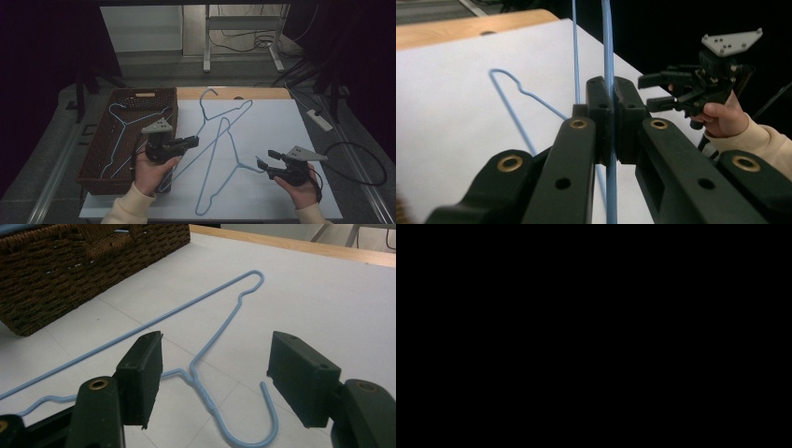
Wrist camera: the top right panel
Query: In this picture, how far from the camera is the spot at pixel column 520, row 73, in centimeters?
Result: 39.8
Query: Could you estimate how far the spot at pixel column 733, row 59 is from the camera, in centimeters?
Result: 28.8
Query: The spot at pixel column 645, row 75 or the spot at pixel column 600, row 155, which one's closer?
Result: spot at pixel column 600, row 155
